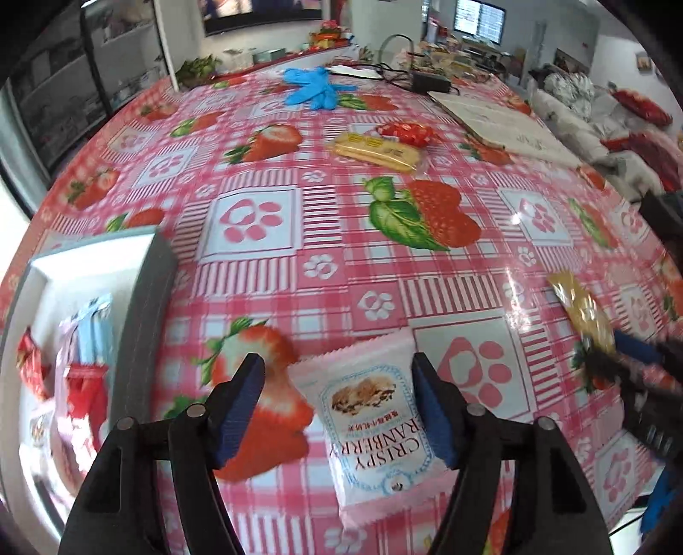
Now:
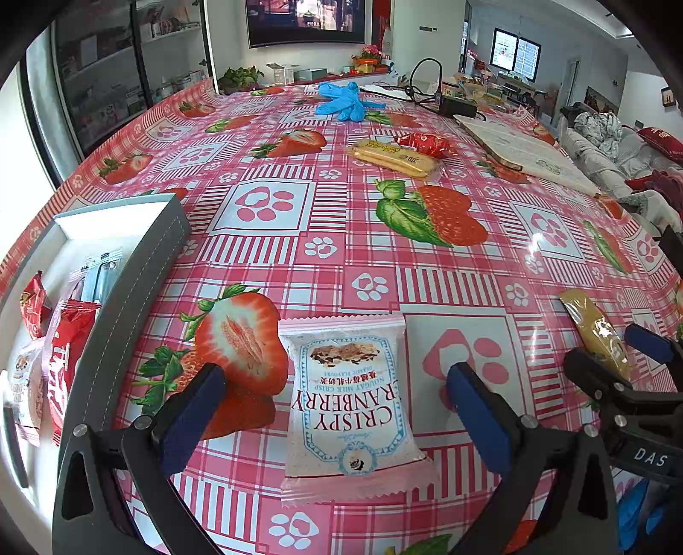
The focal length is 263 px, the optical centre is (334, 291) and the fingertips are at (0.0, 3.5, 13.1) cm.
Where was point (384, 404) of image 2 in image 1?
[410, 436]
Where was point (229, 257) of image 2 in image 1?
[226, 287]
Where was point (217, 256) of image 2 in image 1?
[213, 288]
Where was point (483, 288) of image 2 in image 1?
[482, 290]
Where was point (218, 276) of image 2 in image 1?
[220, 311]
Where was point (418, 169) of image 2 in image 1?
[405, 164]
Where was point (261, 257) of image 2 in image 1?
[261, 284]
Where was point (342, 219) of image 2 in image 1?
[337, 230]
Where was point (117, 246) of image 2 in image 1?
[102, 287]
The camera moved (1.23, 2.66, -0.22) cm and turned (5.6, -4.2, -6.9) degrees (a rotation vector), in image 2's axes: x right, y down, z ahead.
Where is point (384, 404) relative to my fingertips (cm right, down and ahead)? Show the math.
Match in image 1: (410, 436)
Lens distortion: too large to triangulate
Depth ≈ 8.4 cm
Right of the camera ≈ 1.7 cm
Down from the camera ≈ 3.9 cm
From the fingertips = (right, down, depth) - fingertips = (1.7, 3.9, 8.4) - (0.0, 3.5, 13.1) = (1.7, 0.4, -4.7) cm
Between the fingers? maybe
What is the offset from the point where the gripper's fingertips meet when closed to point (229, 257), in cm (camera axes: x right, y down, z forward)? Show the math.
Match in image 1: (226, 287)
Lens distortion: small
Corrected for the turn = (226, 287) rotated by (-5.6, 4.2, 6.9) degrees = (247, 301)
Parallax in y = 301 - 257 = 44 px
Pixels from centre = 301 - 291 = 10 px
Depth = (focal length * move down - pixels from centre * move ahead) / parallax = (263 * 2.66 - 10 * (-0.22)) / 44 = (699.58 - (-2.2)) / 44 = 701.78 / 44 = 15.9 cm
Right of the camera ≈ -6.8 cm
Down from the camera ≈ -2.2 cm
From the fingertips = (right, down, depth) - fingertips = (-6.8, -2.2, 15.9) - (0.0, 3.5, 13.1) = (-6.8, -5.7, 2.8) cm
Between the fingers? no
